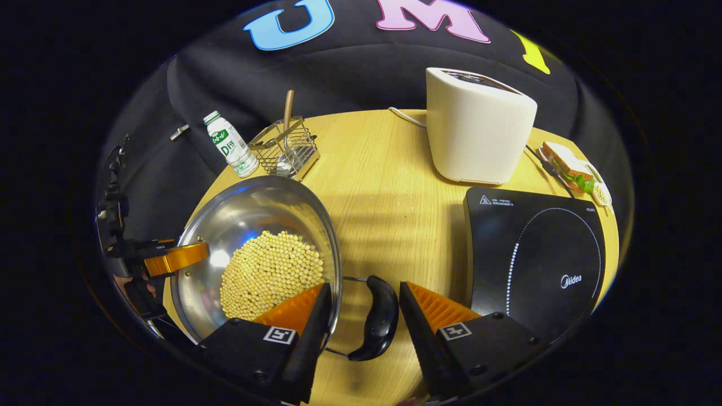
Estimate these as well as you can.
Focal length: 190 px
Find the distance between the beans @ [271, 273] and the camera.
Roughly 192 millimetres.
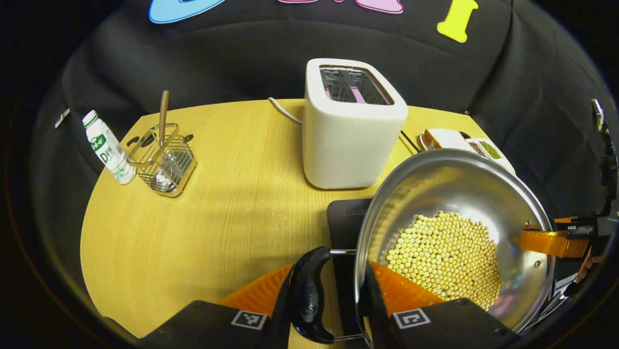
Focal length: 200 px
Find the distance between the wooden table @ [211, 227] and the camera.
Roughly 265 millimetres.
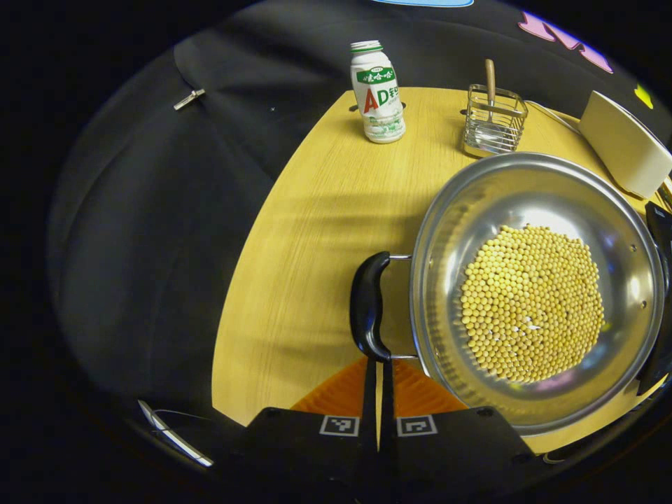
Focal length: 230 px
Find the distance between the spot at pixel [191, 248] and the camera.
Roughly 504 millimetres.
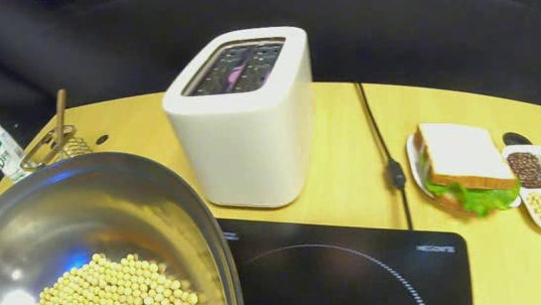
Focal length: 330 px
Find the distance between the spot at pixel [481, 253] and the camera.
Roughly 276 millimetres.
